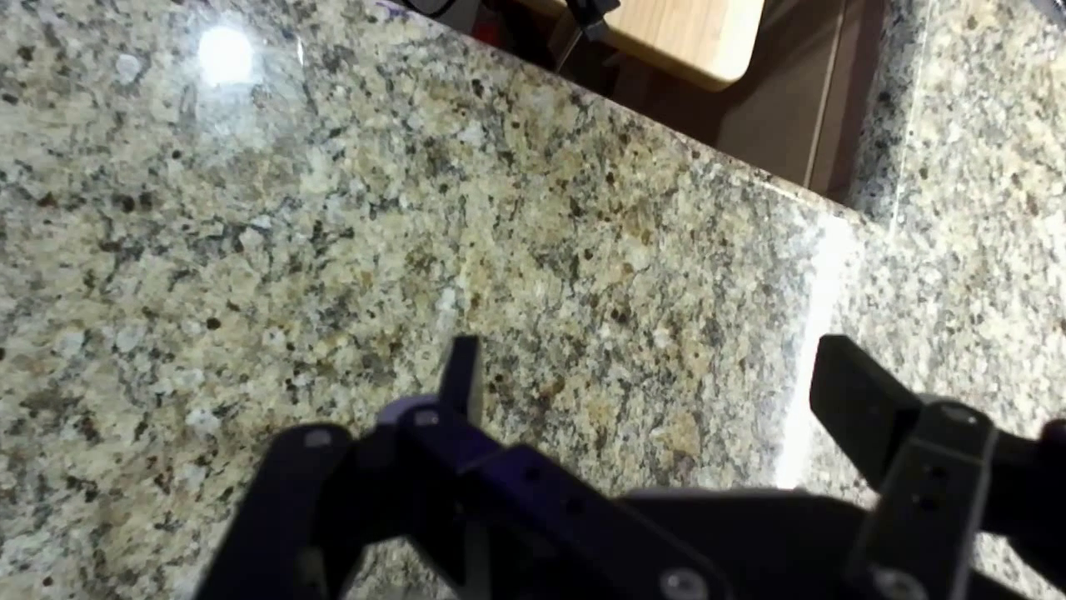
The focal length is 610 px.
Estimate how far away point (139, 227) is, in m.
0.25
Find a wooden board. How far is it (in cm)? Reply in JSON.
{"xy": [675, 29], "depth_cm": 41.2}
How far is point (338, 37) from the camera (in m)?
0.29
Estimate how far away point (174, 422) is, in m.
0.25
